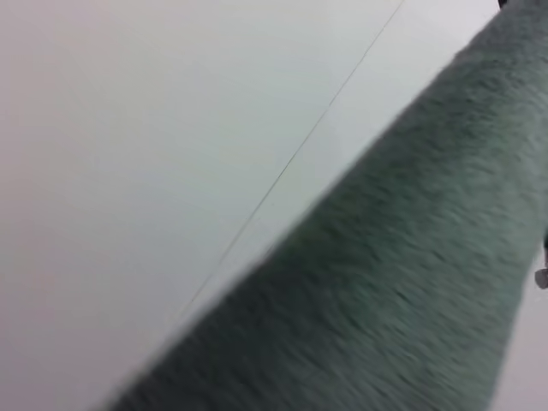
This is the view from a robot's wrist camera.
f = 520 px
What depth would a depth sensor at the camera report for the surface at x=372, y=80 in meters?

0.754m

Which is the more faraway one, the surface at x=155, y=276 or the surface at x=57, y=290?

the surface at x=155, y=276

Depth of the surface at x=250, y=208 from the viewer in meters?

0.646m

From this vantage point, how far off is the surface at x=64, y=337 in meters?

0.506m

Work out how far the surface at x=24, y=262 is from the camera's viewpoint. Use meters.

0.468m

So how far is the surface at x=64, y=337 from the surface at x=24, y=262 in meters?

0.088m

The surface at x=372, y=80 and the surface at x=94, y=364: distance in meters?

0.521m

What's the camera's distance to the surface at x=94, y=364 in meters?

0.535m

